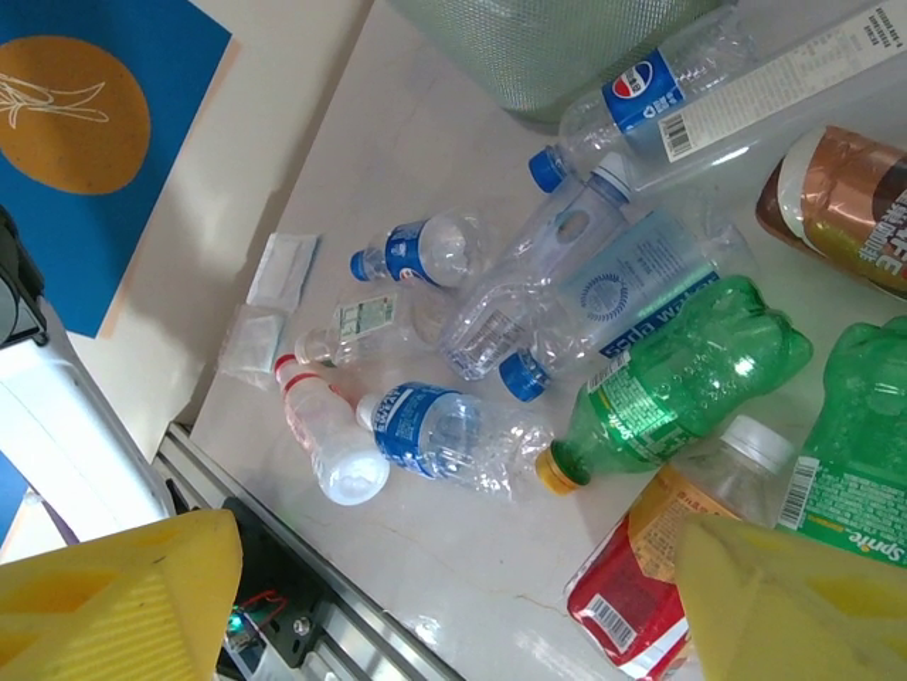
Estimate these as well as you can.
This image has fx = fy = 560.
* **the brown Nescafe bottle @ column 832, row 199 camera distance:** 25.5 centimeters
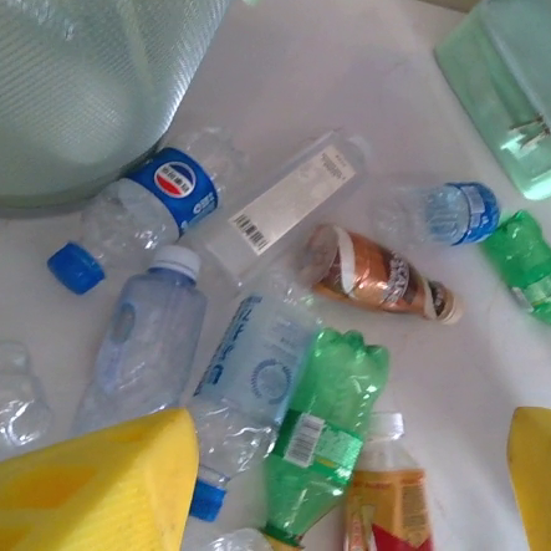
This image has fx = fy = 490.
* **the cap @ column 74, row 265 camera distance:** 29.8 centimeters
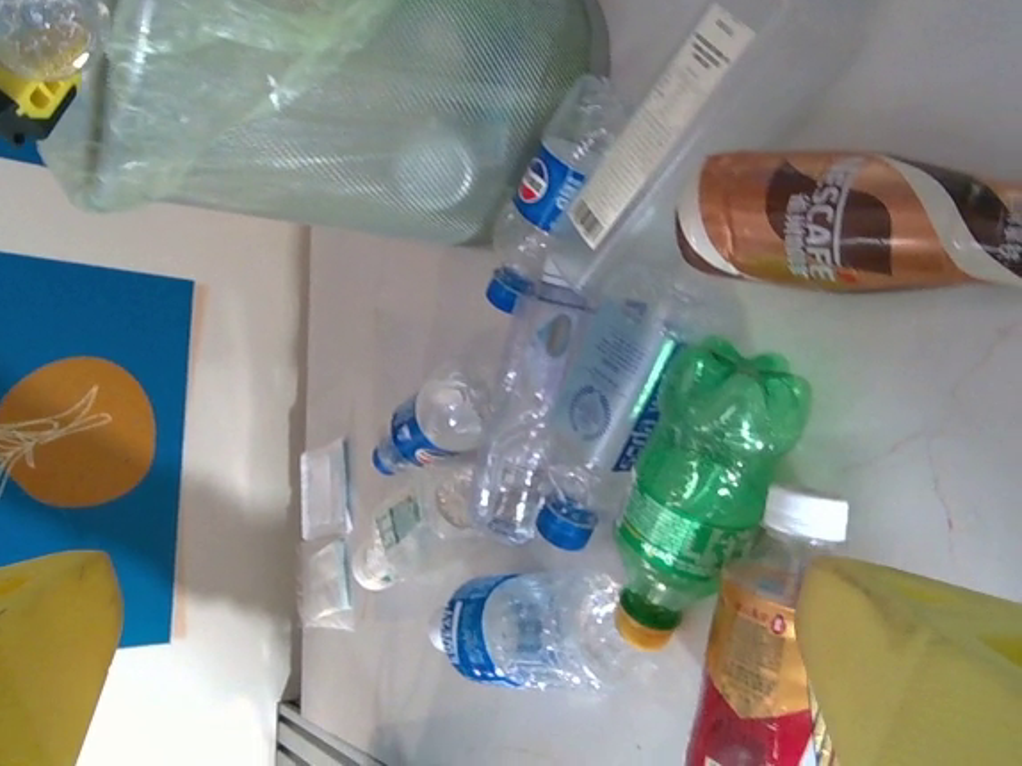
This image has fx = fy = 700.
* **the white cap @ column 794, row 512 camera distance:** 27.8 centimeters
